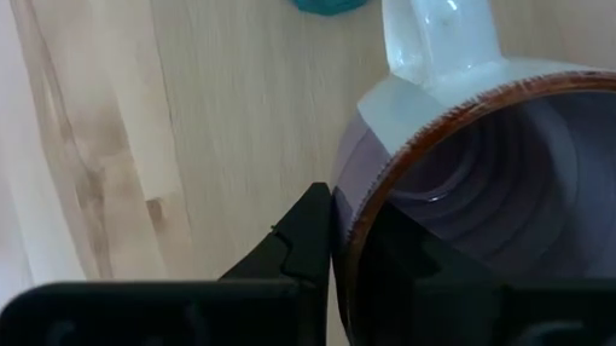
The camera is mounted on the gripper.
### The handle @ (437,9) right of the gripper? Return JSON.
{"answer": true}

